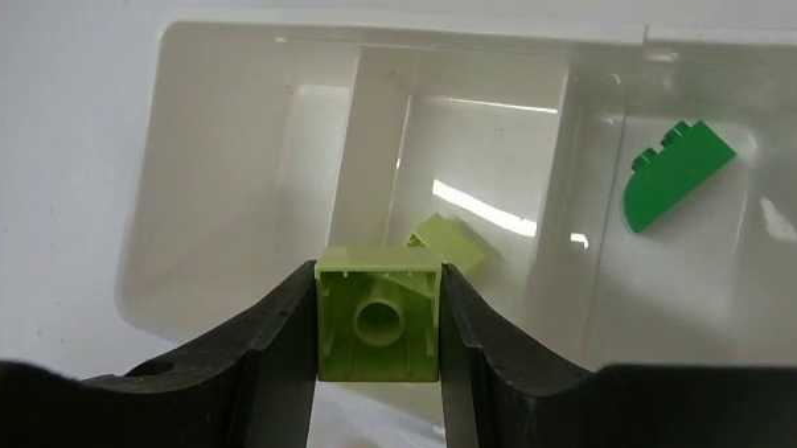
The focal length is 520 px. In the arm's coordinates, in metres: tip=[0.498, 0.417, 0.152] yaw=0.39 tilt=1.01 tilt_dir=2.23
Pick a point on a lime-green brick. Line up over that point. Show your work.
Lime-green brick: pixel (378, 291)
Spot straight below the gripper: (379, 274)
Offset right in the image ~ 0.008 m
Offset up in the image ~ -0.003 m
Image right, in the arm's axes = (cos(yaw), sin(yaw)) = (cos(0.39), sin(0.39)) = (0.925, 0.380)
Image up, in the arm's axes = (-sin(yaw), cos(yaw)) = (-0.380, 0.925)
Move = offset right * image right + offset up * image up = 0.008 * (0.925, 0.380) + (-0.003) * (-0.380, 0.925) = (0.009, 0.000) m
New position = tip + move = (0.498, 0.417) + (0.009, 0.000) = (0.507, 0.417) m
Distance to move = sqrt(0.009**2 + 0.000**2) = 0.009 m
Already lined up (within 0.02 m)? 0.009 < 0.02, so yes
